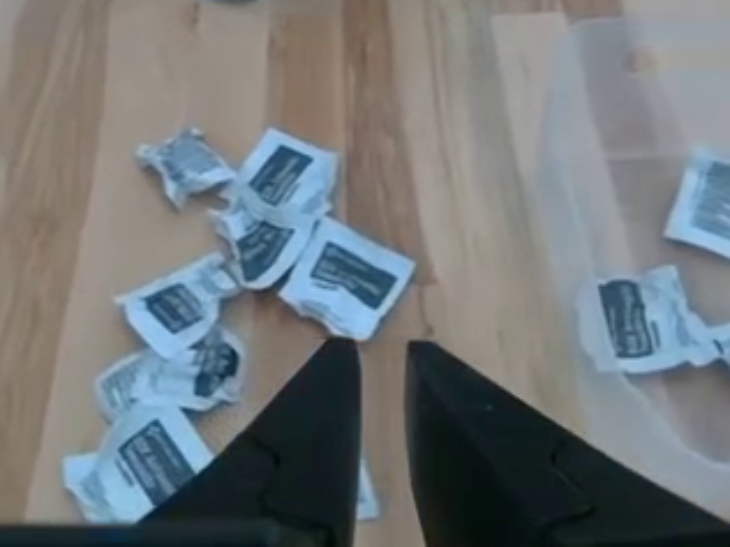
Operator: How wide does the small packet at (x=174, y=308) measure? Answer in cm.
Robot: ~5.0 cm.
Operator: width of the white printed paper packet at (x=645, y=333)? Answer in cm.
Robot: ~5.1 cm.
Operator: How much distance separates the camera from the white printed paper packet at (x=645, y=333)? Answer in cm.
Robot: ~32.0 cm.
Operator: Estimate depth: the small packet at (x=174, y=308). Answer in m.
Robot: ~0.336 m.
